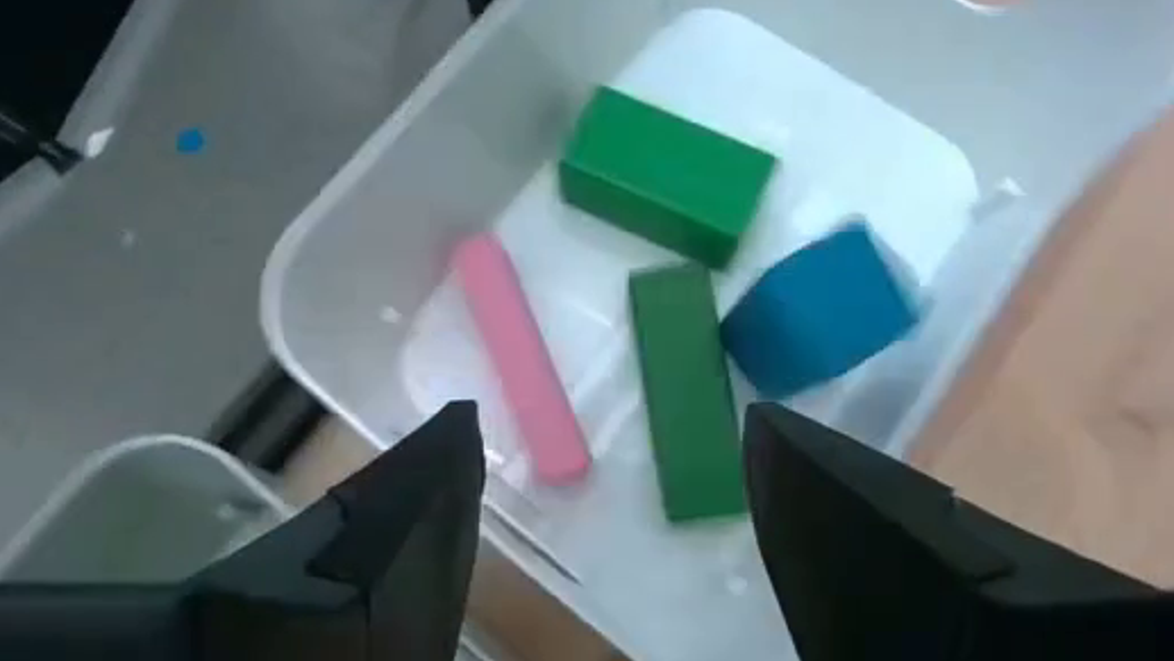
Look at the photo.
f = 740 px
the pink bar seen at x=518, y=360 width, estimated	1.7 centimeters
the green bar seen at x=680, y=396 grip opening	2.4 centimeters
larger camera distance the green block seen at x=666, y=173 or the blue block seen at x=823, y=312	The green block
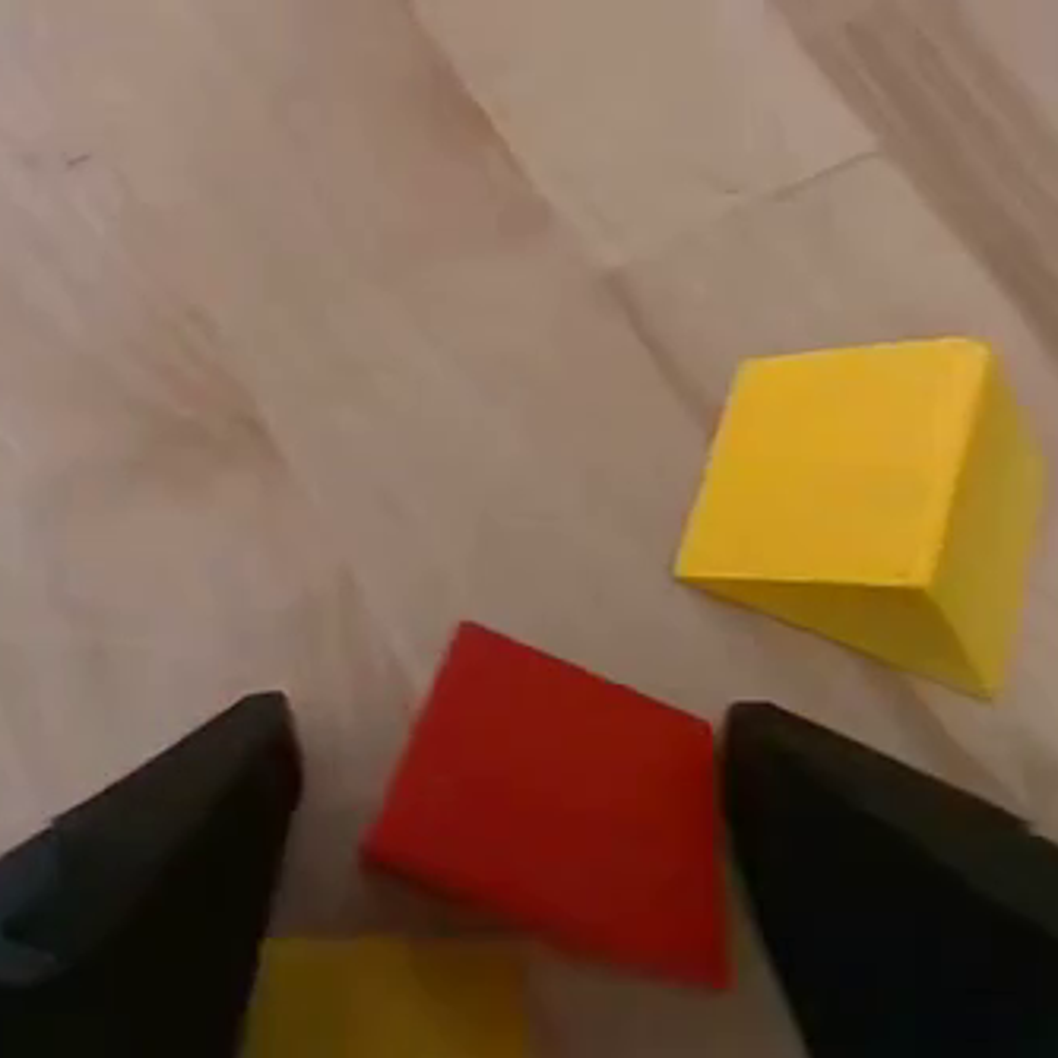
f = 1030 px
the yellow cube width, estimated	3.7 centimeters
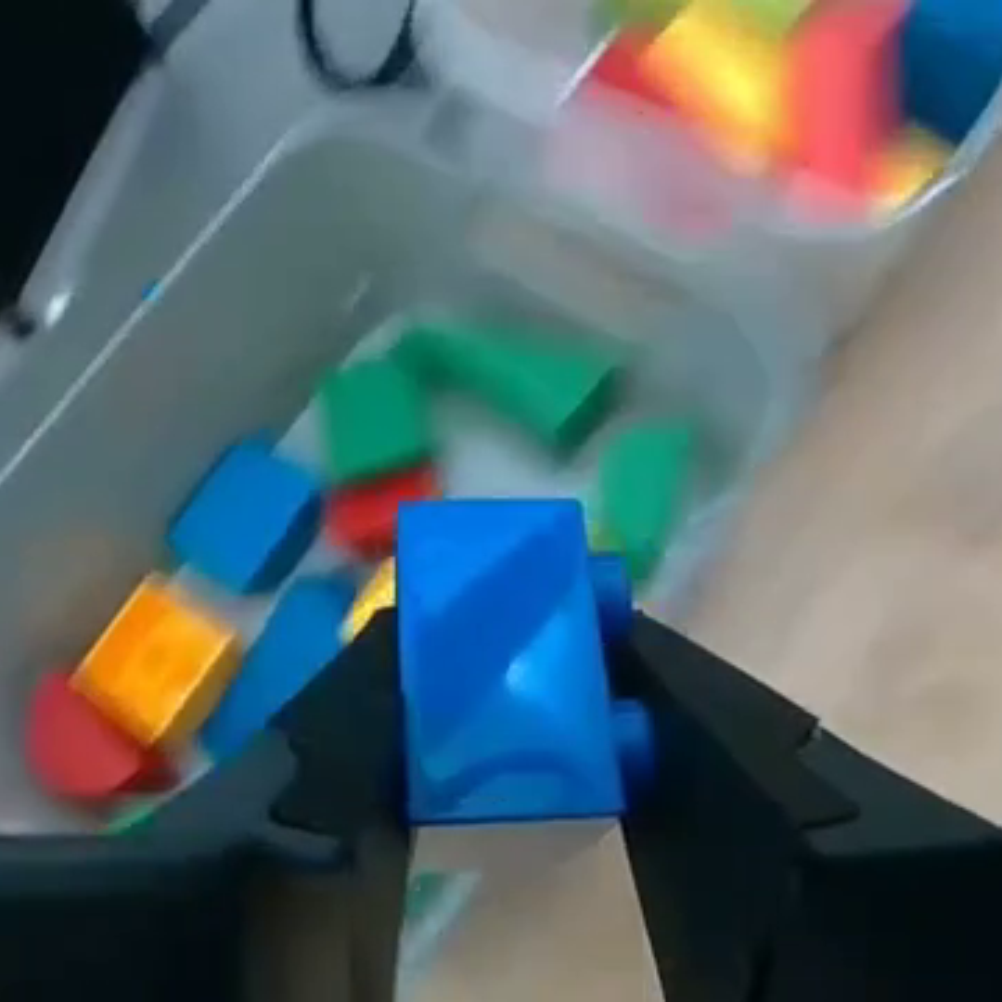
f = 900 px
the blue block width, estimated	1.9 centimeters
